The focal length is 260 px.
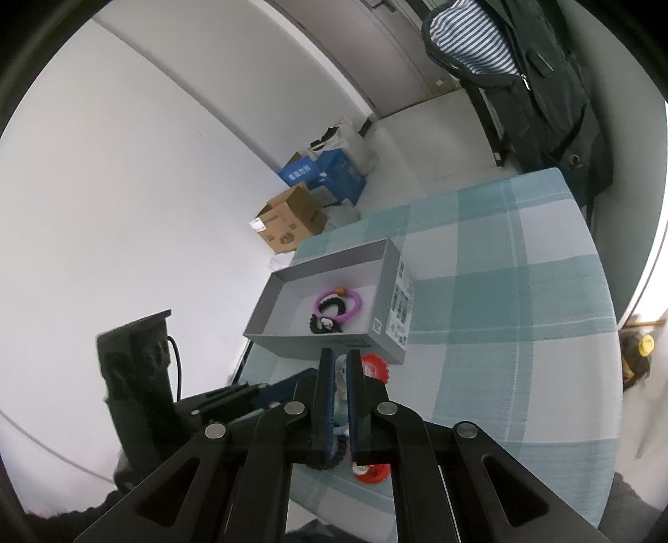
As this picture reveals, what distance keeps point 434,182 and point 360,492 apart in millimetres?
1161

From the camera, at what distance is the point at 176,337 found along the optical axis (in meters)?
0.886

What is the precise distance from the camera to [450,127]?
1242 millimetres

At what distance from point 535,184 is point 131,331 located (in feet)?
1.235

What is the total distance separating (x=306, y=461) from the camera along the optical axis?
0.212 ft

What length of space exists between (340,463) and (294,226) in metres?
0.968

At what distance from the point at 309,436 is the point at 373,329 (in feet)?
0.409

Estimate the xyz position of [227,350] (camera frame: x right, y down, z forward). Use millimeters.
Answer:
(-503, 271, 1053)

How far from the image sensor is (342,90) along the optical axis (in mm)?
1849

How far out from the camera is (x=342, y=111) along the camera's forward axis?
5.971 ft

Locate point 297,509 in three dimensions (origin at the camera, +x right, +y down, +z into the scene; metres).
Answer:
(-0.040, 0.208, 0.176)

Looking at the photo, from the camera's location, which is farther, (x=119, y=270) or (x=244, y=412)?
(x=119, y=270)

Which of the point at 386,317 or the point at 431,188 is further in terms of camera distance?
the point at 431,188

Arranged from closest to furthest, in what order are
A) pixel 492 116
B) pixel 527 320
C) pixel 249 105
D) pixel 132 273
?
pixel 527 320 < pixel 492 116 < pixel 132 273 < pixel 249 105

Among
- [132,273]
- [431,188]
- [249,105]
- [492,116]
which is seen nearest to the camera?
[492,116]

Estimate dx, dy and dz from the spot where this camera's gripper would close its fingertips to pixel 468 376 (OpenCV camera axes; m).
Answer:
(0.097, 0.029, 0.042)

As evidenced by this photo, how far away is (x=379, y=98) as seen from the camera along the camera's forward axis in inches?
74.96

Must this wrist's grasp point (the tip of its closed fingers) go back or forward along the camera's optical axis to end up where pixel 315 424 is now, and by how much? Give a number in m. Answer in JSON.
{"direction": "back", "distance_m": 0.057}

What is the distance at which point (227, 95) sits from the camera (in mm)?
1052

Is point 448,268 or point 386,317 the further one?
point 448,268

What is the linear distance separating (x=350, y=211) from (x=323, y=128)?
0.925 m

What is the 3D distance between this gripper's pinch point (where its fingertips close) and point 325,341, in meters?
0.091

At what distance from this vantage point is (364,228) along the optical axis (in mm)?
379

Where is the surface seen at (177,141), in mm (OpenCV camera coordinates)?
(-745, -676, 860)

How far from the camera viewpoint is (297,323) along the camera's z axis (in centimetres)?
34.5

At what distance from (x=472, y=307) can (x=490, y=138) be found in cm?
89.2

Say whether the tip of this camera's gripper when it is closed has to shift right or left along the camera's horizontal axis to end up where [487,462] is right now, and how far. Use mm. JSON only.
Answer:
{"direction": "right", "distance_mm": 40}
